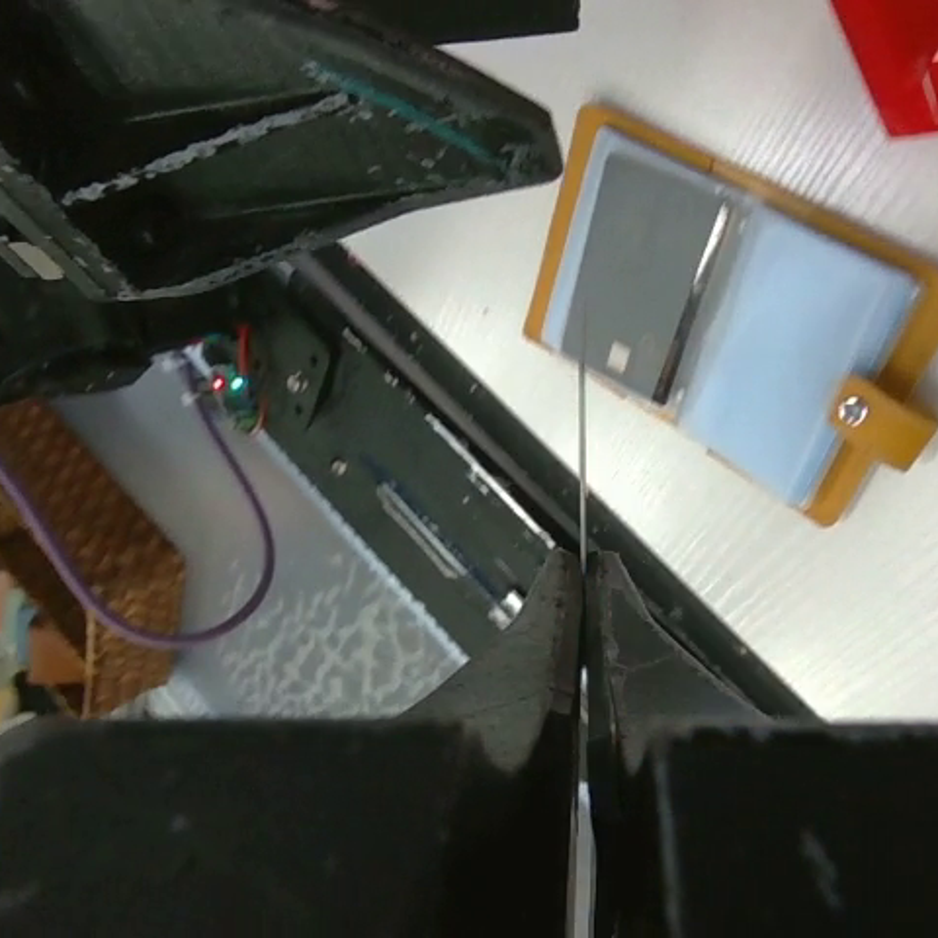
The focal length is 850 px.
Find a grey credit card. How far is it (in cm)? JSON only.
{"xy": [655, 225], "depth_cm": 31.8}
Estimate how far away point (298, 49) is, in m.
0.122
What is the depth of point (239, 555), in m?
0.619
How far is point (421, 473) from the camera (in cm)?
46.1
